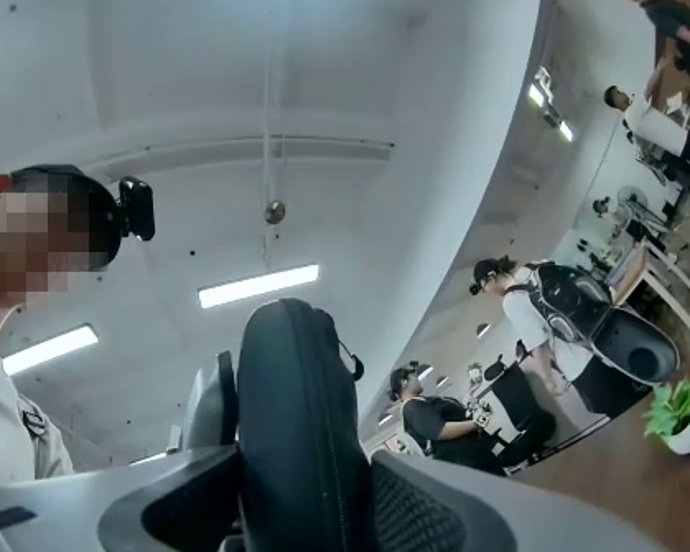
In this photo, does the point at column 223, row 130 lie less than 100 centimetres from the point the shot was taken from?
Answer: No.
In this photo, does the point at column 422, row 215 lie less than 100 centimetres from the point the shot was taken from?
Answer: No.
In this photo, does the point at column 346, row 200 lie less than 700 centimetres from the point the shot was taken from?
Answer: Yes.
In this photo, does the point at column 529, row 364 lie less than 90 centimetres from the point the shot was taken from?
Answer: No.
